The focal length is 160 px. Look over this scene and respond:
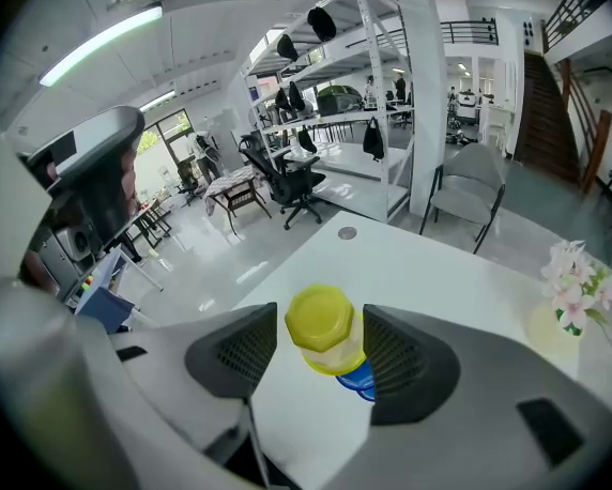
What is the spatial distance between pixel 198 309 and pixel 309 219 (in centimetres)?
160.8

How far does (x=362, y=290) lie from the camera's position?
34.1 cm

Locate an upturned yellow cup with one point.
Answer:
(321,324)

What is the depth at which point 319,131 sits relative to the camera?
3760 millimetres

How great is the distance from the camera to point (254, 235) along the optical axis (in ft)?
6.793

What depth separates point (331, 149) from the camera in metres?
1.689

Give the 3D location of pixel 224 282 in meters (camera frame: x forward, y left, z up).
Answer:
(1.688, 0.895, -0.423)

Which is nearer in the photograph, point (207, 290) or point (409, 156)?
point (409, 156)

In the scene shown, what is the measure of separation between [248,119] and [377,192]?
4929 millimetres

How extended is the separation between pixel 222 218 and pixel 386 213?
264.7cm

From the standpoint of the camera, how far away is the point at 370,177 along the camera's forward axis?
195.0 cm

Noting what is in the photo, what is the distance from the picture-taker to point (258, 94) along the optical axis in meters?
3.853

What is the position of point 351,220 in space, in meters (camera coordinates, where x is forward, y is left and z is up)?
(0.511, -0.149, 0.078)

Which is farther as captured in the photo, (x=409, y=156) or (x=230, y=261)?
(x=230, y=261)

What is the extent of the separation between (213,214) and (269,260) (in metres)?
2.084

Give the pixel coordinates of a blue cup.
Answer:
(357, 380)

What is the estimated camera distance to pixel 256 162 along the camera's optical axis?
1.470 meters

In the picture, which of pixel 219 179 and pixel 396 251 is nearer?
pixel 396 251

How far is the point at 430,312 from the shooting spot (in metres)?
0.255

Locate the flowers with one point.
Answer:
(576,280)
